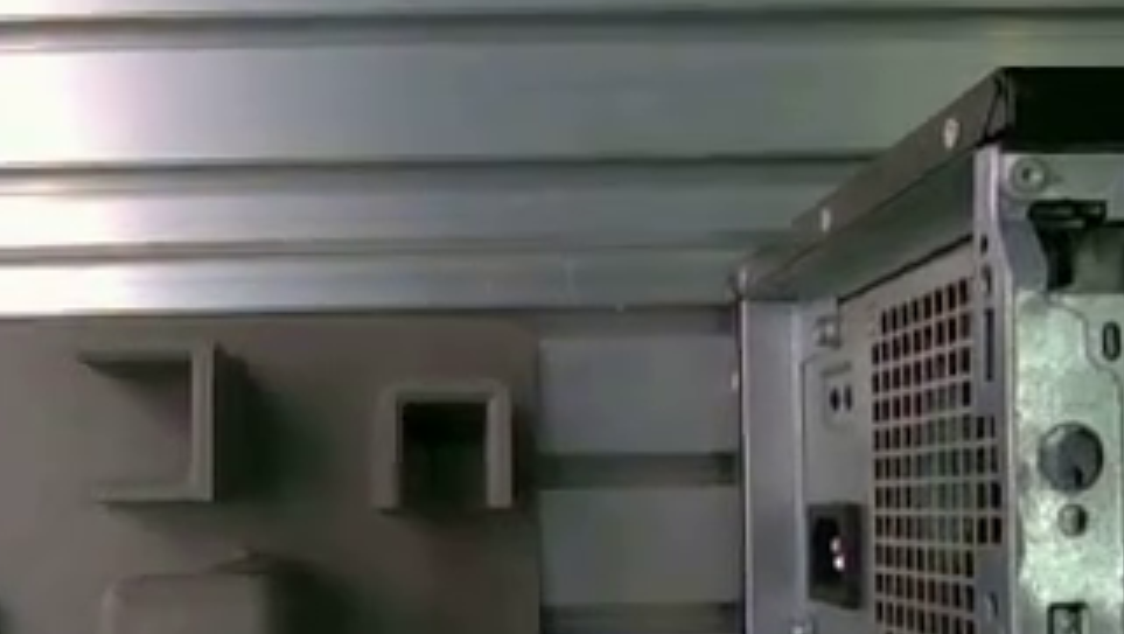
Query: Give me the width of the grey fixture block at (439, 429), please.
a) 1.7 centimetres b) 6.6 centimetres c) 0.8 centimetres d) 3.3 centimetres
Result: d
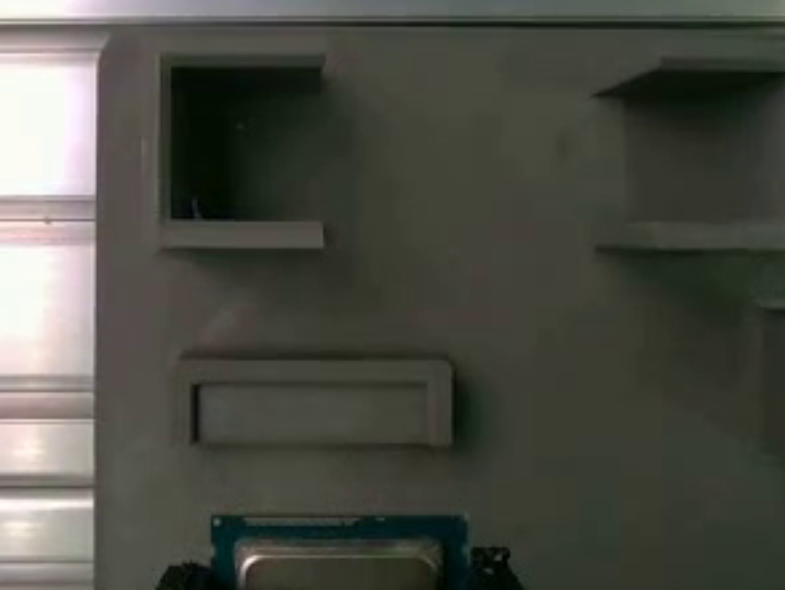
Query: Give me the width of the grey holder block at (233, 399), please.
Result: 1.8 centimetres
